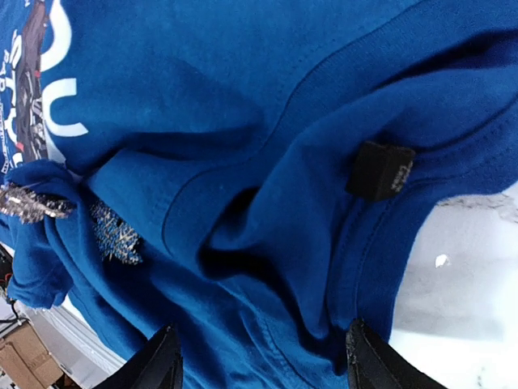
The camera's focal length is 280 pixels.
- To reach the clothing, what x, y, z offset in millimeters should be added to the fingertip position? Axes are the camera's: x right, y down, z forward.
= -15, -72, -5
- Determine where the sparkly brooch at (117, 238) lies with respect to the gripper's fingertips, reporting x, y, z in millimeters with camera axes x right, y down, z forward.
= -70, -31, 28
